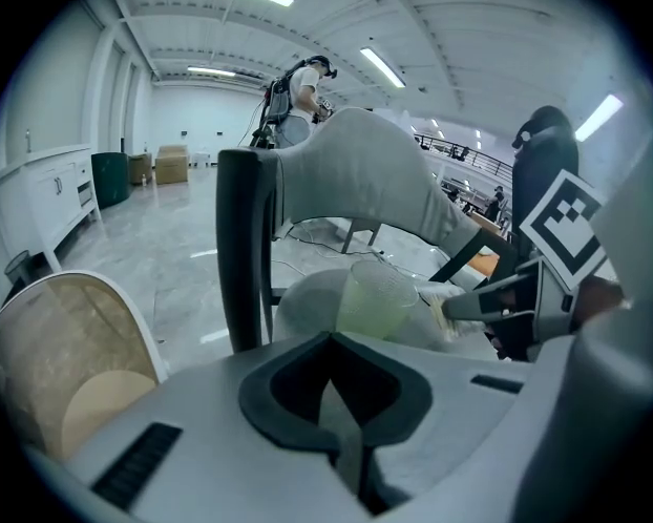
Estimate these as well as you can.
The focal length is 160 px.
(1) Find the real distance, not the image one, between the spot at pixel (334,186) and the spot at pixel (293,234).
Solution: 42.7 inches.
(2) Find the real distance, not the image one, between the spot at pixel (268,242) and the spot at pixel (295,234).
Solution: 47.5 inches.
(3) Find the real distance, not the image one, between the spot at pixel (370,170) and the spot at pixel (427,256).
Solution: 72.4 inches.
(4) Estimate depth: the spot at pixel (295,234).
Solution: 53.6 inches.
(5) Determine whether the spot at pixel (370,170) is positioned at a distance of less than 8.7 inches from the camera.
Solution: Nope.
